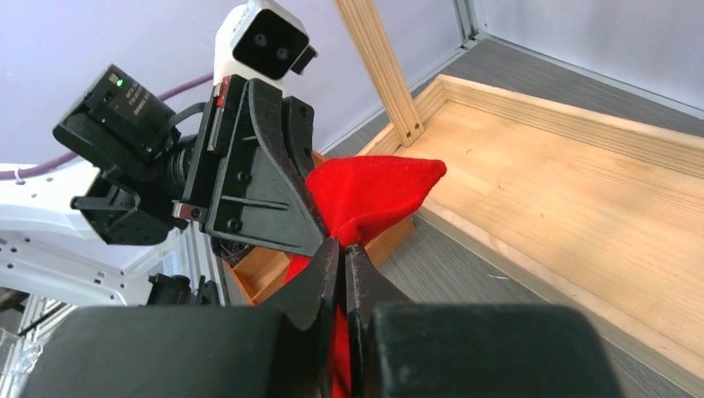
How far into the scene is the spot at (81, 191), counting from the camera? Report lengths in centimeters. 30.6 cm.
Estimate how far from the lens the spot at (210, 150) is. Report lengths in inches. 8.5 in.
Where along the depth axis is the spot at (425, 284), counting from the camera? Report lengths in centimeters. 48.8 cm.
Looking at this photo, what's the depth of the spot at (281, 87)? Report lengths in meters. 0.271 m.
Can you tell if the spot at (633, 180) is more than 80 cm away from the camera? Nope.
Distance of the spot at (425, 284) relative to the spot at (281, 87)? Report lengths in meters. 0.333 m.
